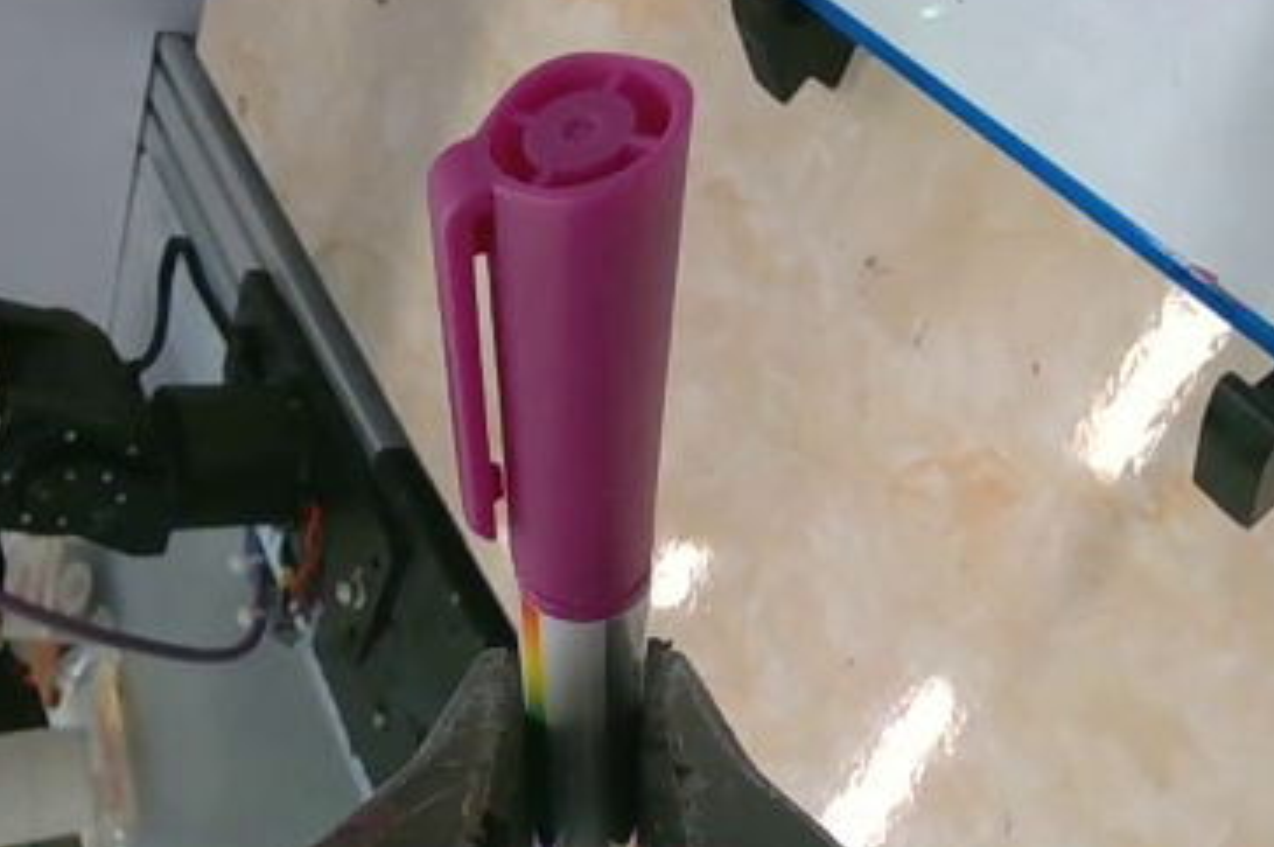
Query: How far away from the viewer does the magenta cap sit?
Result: 7.4 cm.
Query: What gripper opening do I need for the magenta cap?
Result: 1.4 cm.
